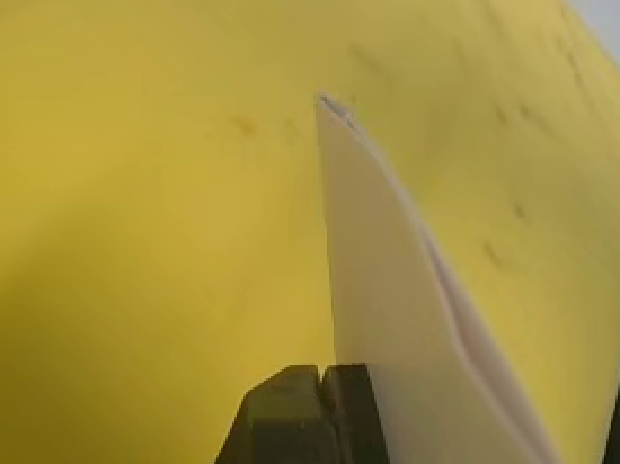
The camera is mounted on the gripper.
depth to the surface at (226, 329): 17.5 centimetres
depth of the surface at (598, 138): 36.5 centimetres
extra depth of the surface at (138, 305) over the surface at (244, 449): 9.2 centimetres
